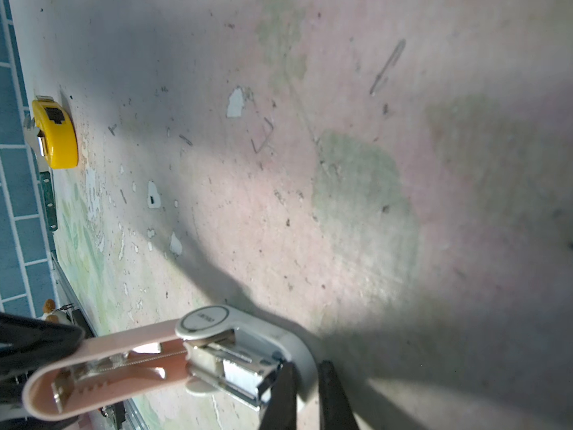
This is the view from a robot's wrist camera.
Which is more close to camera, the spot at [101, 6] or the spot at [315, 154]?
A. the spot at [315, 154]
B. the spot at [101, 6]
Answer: A
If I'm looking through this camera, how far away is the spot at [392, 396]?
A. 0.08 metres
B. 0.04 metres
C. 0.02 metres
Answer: A
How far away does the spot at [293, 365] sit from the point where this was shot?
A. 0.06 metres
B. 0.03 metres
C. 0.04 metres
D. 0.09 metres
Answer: D
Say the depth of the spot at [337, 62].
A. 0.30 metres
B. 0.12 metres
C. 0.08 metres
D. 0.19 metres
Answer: C
